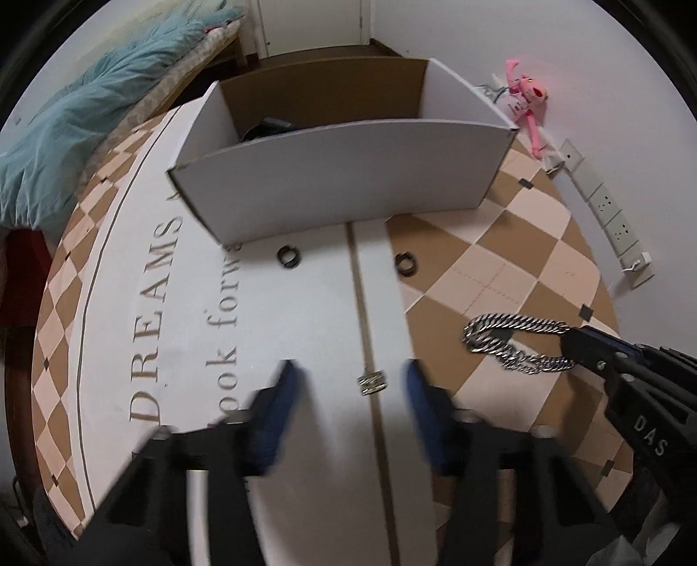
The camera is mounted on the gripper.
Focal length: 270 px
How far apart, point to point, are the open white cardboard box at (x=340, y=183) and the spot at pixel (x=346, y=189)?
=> The open white cardboard box at (x=340, y=183) and the spot at pixel (x=346, y=189) are 0.6 cm apart.
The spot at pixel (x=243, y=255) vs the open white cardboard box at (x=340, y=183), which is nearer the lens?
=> Of the open white cardboard box at (x=340, y=183) and the spot at pixel (x=243, y=255), the one nearer the lens is the open white cardboard box at (x=340, y=183).
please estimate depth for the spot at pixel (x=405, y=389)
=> Seen from the camera, the spot at pixel (x=405, y=389) lies at a depth of 12.3 cm.
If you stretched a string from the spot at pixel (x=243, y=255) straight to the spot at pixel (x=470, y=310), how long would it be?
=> Measured point to point, the spot at pixel (x=243, y=255) and the spot at pixel (x=470, y=310) are 13.9 cm apart.
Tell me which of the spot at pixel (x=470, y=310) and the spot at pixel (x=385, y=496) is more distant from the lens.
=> Ranking the spot at pixel (x=470, y=310) and the spot at pixel (x=385, y=496) by depth, the farther comes out as the spot at pixel (x=470, y=310).
